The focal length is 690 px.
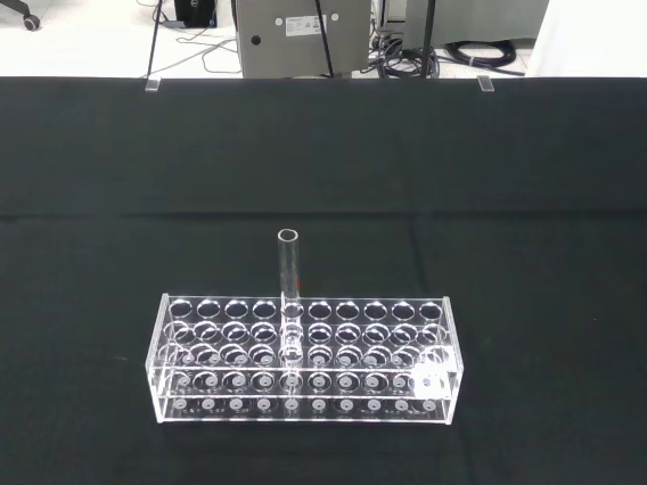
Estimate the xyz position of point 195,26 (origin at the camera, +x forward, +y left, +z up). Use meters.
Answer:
(2.639, 0.484, 0.817)

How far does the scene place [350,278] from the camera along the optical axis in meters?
0.726

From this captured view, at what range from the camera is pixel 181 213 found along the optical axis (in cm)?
80.3

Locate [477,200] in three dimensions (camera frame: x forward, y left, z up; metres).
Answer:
(0.836, -0.185, 0.050)

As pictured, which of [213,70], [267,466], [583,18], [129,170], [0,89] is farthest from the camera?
[213,70]

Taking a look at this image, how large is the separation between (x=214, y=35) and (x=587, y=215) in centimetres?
206.2

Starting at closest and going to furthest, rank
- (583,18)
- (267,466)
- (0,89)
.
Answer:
(267,466), (0,89), (583,18)

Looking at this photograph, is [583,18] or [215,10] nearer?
[583,18]

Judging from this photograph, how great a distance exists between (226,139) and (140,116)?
0.439 feet

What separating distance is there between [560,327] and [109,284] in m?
0.451

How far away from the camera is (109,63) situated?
2.428 m

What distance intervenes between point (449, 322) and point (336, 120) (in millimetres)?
467

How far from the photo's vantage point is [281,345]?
0.574 meters

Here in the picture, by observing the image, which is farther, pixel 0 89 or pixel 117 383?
pixel 0 89

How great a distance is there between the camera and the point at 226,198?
82.7cm

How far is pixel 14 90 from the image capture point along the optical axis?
1.010 m

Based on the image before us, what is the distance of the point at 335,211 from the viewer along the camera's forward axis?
32.01 inches

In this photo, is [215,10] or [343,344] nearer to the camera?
[343,344]

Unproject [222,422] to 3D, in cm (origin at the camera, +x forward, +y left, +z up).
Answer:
(58.6, 8.5, -15.2)

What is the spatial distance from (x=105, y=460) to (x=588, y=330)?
45.5cm

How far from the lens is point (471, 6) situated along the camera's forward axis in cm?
230.5

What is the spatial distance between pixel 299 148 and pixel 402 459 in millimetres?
471

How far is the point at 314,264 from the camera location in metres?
0.741
